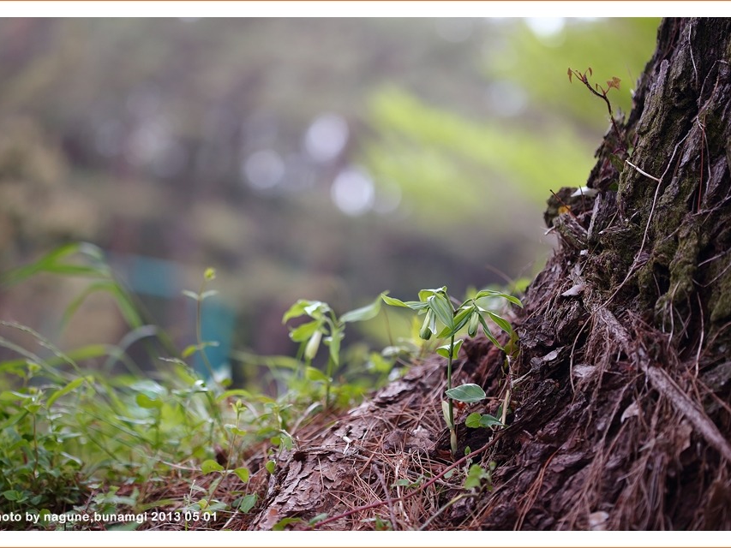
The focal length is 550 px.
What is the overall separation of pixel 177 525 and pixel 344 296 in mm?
895

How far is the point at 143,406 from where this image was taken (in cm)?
74

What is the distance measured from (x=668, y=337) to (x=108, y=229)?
6.28 m

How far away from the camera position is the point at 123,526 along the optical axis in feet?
2.05

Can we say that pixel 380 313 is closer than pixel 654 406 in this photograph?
No

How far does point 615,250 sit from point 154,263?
471 centimetres

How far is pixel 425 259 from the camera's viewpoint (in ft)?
24.0

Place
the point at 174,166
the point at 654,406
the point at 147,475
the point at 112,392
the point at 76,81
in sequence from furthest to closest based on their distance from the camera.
the point at 174,166
the point at 76,81
the point at 112,392
the point at 147,475
the point at 654,406

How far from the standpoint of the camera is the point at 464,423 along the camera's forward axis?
24.2 inches

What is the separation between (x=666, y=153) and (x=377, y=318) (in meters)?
3.25

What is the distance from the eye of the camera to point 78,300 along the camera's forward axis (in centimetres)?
109

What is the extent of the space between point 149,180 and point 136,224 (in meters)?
0.65

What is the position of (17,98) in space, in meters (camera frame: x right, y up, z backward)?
(-3.08, 1.56, -4.88)

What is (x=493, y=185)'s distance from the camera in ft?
15.5

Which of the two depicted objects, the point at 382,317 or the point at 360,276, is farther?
the point at 360,276

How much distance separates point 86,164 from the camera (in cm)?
639

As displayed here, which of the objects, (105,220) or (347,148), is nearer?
(105,220)

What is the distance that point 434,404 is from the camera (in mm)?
693

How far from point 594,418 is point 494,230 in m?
5.85

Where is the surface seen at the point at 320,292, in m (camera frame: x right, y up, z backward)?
(-0.49, -0.20, -5.95)

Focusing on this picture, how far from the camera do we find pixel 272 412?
0.73 meters

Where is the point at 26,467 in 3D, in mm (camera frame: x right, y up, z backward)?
(-432, -247, -701)

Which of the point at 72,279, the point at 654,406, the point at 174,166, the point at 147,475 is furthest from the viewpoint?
the point at 174,166
